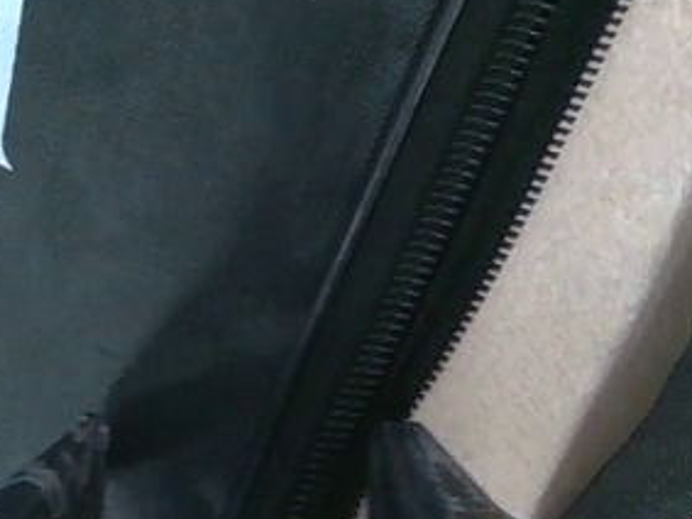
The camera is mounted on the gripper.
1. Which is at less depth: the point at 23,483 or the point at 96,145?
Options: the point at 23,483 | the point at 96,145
the point at 23,483
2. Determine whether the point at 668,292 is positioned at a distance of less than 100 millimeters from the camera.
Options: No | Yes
No
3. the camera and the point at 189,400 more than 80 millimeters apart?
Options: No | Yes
Yes
